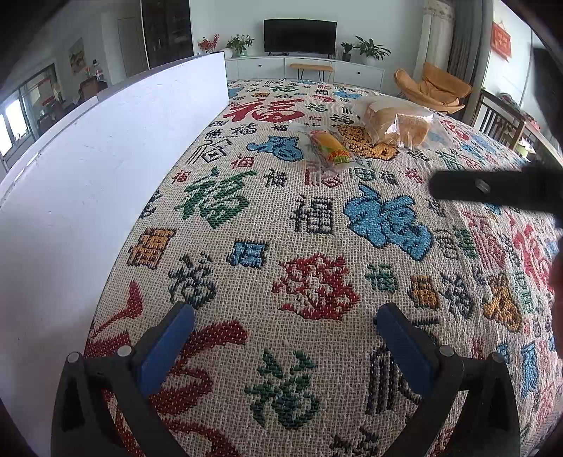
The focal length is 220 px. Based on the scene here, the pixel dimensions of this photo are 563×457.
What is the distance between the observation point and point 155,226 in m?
0.147

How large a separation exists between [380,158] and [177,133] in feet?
0.713

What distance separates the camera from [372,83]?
1929 mm

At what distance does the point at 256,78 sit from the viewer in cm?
209.4

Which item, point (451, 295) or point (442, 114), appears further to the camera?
point (442, 114)

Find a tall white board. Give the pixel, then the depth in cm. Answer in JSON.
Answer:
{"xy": [106, 169], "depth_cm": 10.4}

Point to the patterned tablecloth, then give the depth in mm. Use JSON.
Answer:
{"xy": [281, 224], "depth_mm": 148}

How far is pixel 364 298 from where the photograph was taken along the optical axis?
4.57 inches

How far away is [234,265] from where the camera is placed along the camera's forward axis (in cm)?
12.8

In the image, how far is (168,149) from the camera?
17.7cm

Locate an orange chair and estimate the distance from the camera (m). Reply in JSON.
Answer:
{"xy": [436, 88], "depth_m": 1.319}

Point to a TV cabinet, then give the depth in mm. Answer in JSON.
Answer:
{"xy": [267, 68], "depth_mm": 1981}

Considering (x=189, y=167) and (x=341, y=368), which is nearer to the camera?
(x=341, y=368)

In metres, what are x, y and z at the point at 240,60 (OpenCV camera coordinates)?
(-0.544, -2.222, 1.914)

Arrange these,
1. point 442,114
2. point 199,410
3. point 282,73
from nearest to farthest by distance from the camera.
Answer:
point 199,410 → point 442,114 → point 282,73

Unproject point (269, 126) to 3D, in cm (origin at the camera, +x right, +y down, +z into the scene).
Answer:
(-1.9, -14.4, 24.3)

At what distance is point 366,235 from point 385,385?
0.098 m

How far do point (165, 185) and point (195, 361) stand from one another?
0.157 meters

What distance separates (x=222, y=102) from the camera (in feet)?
0.907

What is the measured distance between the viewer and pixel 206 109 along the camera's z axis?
233mm

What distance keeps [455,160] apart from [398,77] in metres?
1.848
